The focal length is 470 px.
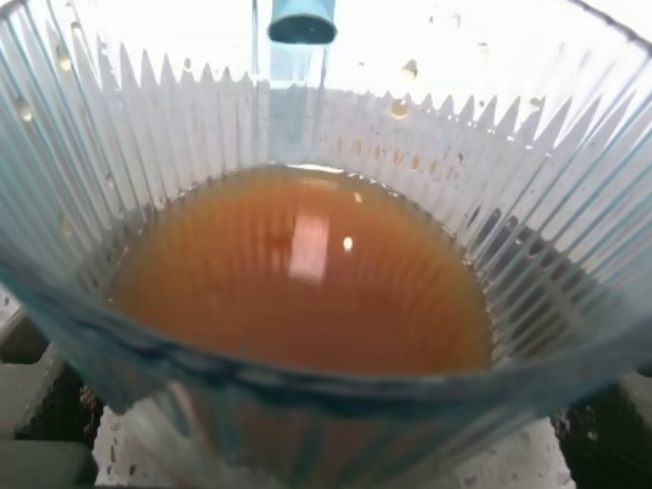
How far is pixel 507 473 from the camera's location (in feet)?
0.426

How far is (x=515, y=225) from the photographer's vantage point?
12.2cm

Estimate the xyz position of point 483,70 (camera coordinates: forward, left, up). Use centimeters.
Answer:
(12.0, -3.9, 4.3)

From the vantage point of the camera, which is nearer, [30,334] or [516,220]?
[30,334]

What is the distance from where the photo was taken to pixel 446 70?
4.93 inches

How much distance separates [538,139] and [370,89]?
46mm

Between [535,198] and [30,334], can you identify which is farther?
[535,198]

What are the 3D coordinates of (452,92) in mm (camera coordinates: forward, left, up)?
(127, -33, 40)

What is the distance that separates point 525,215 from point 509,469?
0.069 metres

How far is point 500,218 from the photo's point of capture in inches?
5.01

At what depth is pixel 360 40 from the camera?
12.4 centimetres

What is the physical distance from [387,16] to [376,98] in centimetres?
2.2

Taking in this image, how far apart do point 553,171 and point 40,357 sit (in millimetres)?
113

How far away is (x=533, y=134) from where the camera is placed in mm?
116

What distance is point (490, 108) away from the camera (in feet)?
0.402

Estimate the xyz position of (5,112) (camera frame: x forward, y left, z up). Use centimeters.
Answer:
(7.0, 5.2, 2.1)

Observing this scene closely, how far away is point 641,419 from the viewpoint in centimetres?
7.2

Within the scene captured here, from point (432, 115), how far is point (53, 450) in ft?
0.388

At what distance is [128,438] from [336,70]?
114 millimetres

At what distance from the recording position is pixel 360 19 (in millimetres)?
121
